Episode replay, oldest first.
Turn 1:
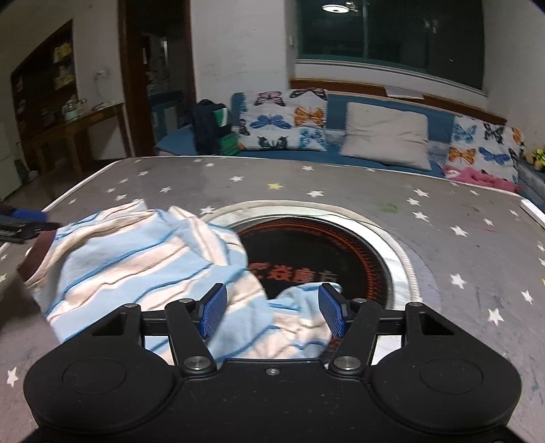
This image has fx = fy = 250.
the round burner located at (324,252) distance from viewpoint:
1.0 feet.
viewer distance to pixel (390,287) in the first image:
0.8 feet.
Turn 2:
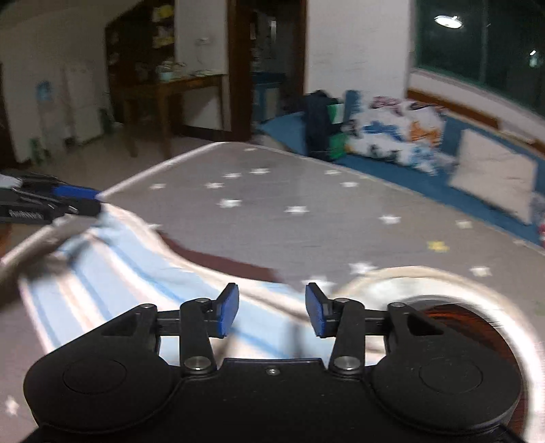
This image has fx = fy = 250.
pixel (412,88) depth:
4.1 feet.
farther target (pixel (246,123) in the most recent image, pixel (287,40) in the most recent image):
Pixel (287,40) in the most recent image.
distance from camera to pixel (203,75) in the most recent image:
7.3 feet.
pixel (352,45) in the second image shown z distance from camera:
4.7 feet.
